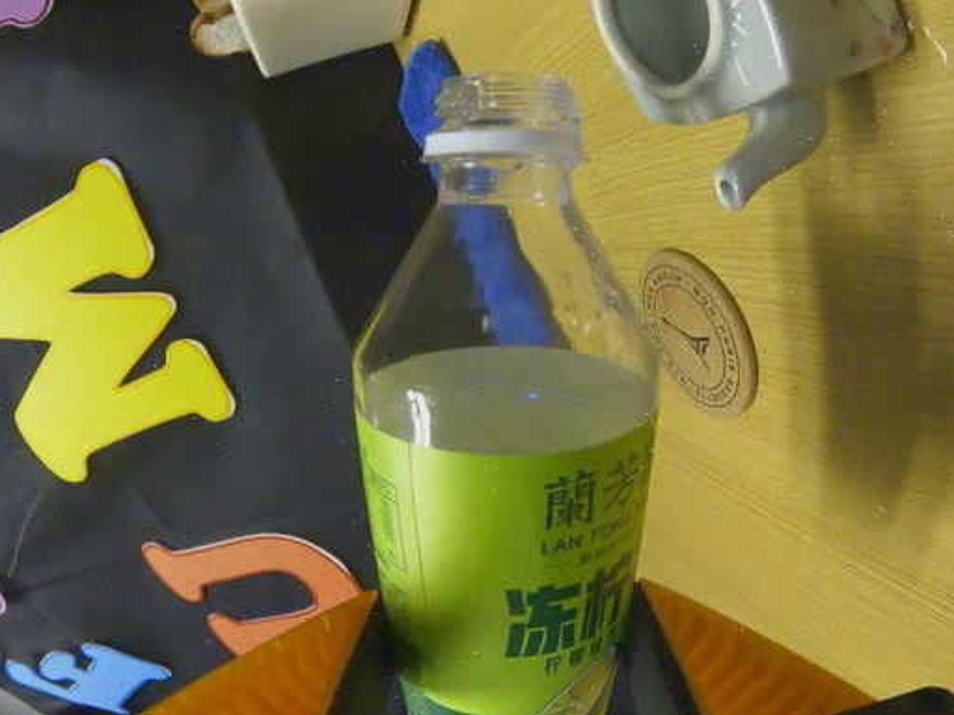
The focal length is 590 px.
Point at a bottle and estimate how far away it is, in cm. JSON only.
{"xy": [504, 364], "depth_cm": 9.4}
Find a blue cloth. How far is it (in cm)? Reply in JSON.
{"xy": [487, 239], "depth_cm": 10.0}
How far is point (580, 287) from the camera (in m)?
0.10
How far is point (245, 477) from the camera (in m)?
0.58
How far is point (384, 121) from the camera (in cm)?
53.0
